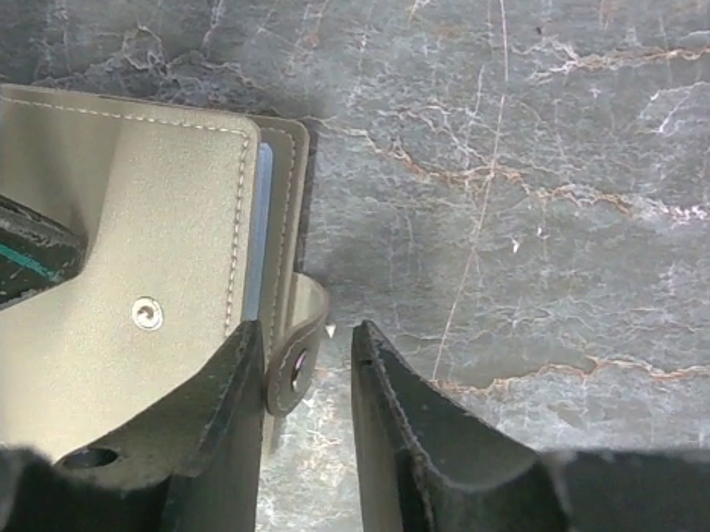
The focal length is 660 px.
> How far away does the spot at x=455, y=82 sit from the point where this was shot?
17.4 cm
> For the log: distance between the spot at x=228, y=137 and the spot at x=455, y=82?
6.3 cm
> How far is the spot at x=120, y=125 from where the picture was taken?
15.5 cm
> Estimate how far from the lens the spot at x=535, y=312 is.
19.0 cm
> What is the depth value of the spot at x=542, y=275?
18.8 cm
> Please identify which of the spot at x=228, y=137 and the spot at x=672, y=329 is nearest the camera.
the spot at x=228, y=137
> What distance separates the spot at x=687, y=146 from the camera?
17.9 cm
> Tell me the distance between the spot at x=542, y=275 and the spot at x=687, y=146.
5.1 cm
